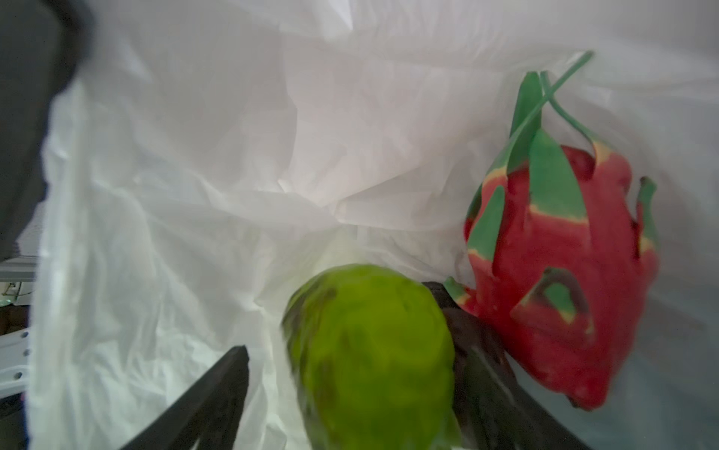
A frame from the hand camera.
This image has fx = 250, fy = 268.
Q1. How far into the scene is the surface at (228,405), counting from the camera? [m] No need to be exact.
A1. 0.08 metres.

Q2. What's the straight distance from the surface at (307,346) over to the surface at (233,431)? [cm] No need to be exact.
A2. 4 centimetres.

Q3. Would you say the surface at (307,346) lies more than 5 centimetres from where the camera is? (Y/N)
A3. Y.

